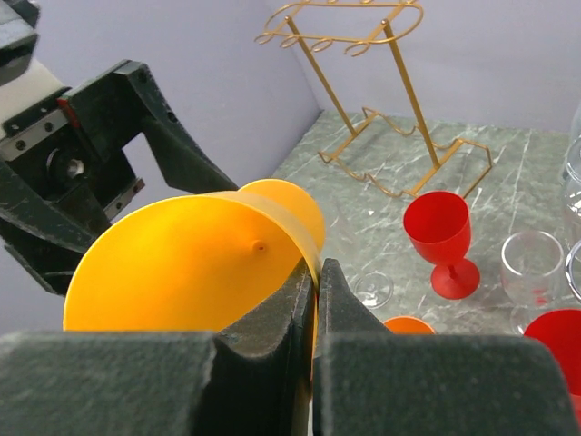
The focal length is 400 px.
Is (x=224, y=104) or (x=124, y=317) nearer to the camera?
(x=124, y=317)

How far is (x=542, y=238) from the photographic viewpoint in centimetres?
38.8

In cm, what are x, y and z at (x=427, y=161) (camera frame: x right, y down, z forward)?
(27.9, -11.6, 77.6)

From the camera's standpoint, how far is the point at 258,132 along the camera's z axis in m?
0.978

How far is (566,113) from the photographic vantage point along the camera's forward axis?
2.055ft

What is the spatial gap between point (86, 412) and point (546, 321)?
42.7cm

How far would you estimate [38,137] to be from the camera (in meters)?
0.252

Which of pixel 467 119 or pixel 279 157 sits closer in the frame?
pixel 467 119

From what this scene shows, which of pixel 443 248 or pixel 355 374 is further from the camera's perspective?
pixel 443 248

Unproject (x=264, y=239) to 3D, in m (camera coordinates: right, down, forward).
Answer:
(-0.011, 0.009, 0.171)

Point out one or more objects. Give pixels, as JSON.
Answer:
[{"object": "glass wall", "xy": [188, 263]}]

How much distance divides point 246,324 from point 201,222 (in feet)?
0.261

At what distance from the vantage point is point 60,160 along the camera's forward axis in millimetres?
265

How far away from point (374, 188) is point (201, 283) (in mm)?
678

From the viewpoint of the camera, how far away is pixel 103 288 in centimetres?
14.4

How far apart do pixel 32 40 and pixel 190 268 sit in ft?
0.526

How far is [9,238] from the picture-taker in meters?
0.240

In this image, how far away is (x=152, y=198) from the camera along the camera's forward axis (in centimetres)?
84.0
